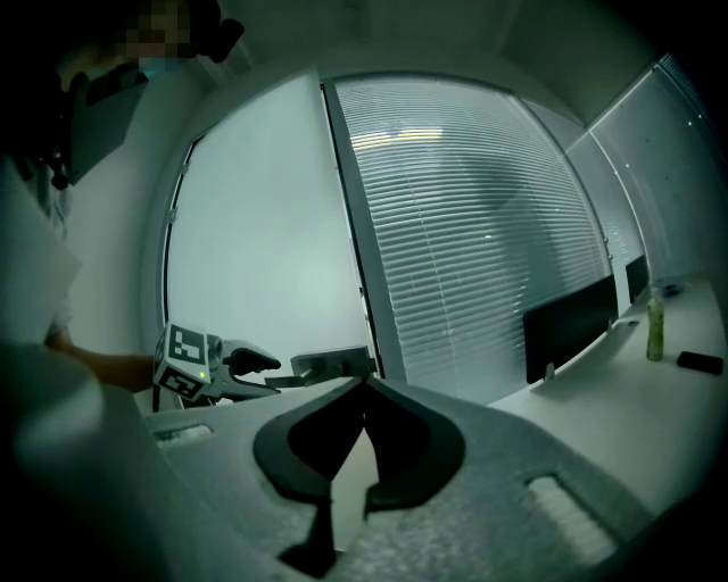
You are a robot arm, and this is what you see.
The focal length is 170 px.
Depth estimate for the surface at 247,315, please.
1: 7 inches
2: 18 inches
3: 11 inches
4: 4 inches
2
Guess how far the surface at 444,242 is from the lens.
1: 9 inches
2: 18 inches
3: 13 inches
4: 27 inches
2
how far away is the surface at 408,176 from the surface at 352,293
1: 17 inches
2: 32 inches
3: 9 inches
4: 61 inches
1
